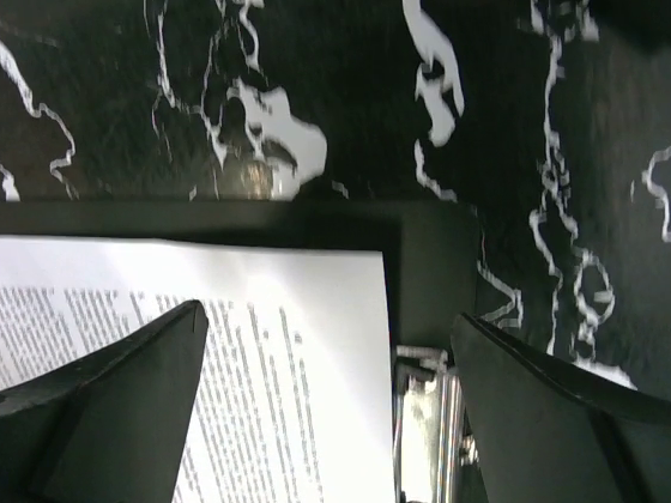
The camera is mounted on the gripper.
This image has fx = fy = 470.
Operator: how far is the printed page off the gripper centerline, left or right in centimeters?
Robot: 1.9 to the left
